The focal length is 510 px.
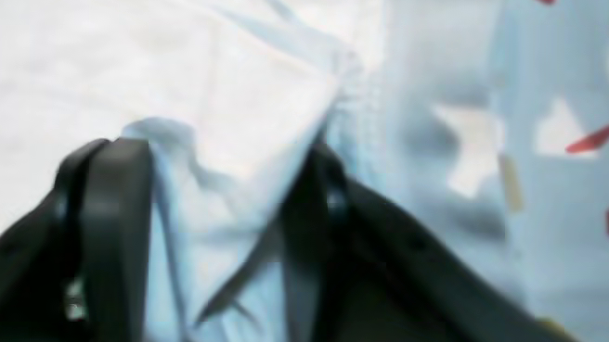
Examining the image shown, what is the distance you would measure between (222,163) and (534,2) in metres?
0.07

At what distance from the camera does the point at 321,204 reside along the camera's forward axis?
0.298 feet

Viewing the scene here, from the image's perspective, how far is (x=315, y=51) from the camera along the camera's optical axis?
108 millimetres

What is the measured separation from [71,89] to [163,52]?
0.03m

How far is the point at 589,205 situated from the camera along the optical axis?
0.353 feet

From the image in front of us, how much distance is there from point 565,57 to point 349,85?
3.9 cm

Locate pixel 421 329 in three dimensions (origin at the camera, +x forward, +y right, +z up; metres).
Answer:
(0.072, 0.015, -0.021)

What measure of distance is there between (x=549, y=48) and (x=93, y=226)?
3.49 inches

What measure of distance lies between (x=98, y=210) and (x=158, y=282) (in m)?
0.03

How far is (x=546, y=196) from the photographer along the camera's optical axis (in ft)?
0.35

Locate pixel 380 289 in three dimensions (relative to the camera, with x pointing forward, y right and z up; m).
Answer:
(0.081, 0.011, -0.018)

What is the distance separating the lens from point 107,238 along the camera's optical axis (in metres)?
0.08

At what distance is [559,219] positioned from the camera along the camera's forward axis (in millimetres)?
108

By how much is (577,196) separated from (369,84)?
0.04 meters

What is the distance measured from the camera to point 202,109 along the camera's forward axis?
0.351 feet

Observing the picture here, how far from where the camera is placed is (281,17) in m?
0.11

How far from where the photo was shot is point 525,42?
0.342 ft

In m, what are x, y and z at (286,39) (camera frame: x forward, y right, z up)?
(0.108, -0.004, 0.027)
